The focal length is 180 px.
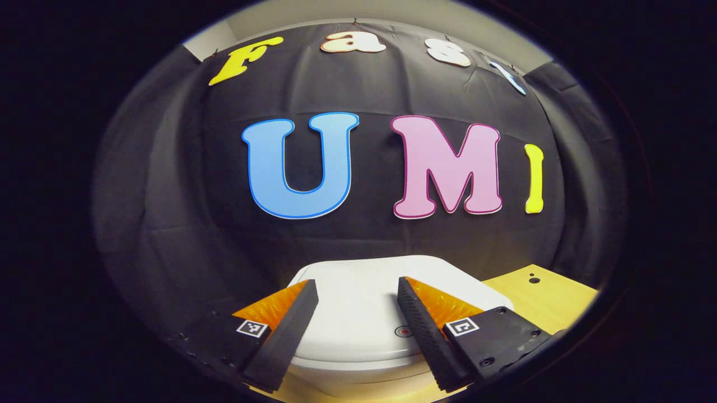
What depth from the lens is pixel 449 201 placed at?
45.2 cm

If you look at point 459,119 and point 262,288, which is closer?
point 459,119

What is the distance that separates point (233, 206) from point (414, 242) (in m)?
0.556

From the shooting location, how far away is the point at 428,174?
1.451 feet

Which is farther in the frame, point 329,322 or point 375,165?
point 375,165

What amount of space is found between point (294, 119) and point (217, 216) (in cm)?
43.3

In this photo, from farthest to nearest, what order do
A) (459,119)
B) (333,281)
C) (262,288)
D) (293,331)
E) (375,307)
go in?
(262,288)
(459,119)
(333,281)
(375,307)
(293,331)

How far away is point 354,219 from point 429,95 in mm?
473

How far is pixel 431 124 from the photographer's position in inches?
16.41

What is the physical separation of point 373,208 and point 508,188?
458mm

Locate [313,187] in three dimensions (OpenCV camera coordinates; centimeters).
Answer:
(-11.5, -5.6, 44.9)

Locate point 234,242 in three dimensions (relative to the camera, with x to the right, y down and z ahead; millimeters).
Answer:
(-409, 133, 479)

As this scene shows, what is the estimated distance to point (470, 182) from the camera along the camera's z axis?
43.8cm

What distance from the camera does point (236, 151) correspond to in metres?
0.422

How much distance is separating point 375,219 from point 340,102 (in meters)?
0.382

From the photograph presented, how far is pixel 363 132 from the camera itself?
431 mm

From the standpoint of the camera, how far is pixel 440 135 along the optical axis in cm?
42.1

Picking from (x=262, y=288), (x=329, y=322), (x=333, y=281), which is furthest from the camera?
(x=262, y=288)

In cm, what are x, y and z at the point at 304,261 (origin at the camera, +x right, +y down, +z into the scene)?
(-16.2, 18.6, 49.5)

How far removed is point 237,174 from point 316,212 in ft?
0.911

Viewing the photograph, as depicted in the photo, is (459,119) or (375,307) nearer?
(375,307)

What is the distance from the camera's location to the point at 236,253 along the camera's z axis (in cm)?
48.7

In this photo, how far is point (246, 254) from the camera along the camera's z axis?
48.9 centimetres
